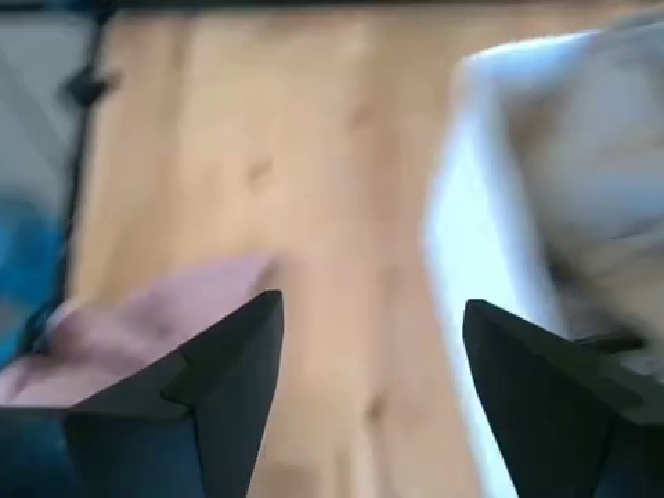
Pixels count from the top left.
(1) I need to center on the pink garment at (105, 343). Shift left or right?
Solution: Left.
(2) Estimate how much forward motion is left before the fingertips draw level with the pink garment.
Solution: 245 mm.
(3) Is it an upward or downward move in the gripper's image to point at the pink garment?
Solution: Down.
